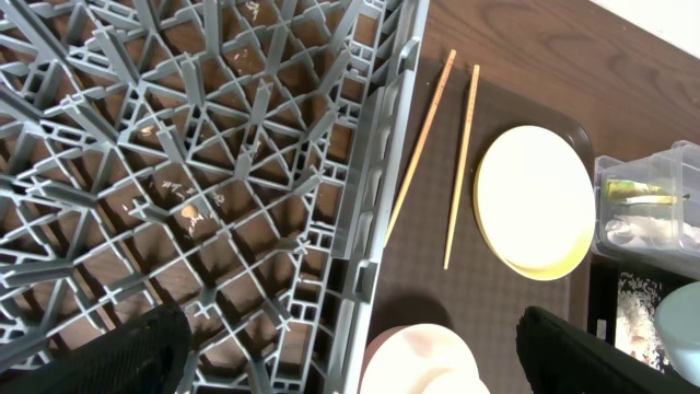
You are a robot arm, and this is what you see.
How close are the fingertips to the grey rack @ (71, 147), distance-wise in metres? Answer: About 0.300 meters
Where is the thin wooden chopstick @ (475, 72) left-right relative to the gripper fingers, and how far in metres? Answer: Right by 0.145 meters
Please estimate how far the thin wooden chopstick @ (475, 72) lies ahead of the gripper tips along its pointing axis. Measure in metres. Answer: About 0.371 meters
